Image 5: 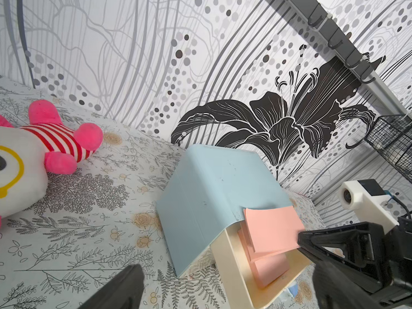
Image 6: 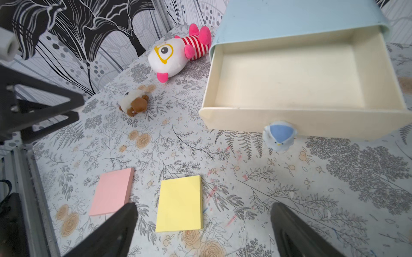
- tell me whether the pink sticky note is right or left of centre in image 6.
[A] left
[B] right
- A
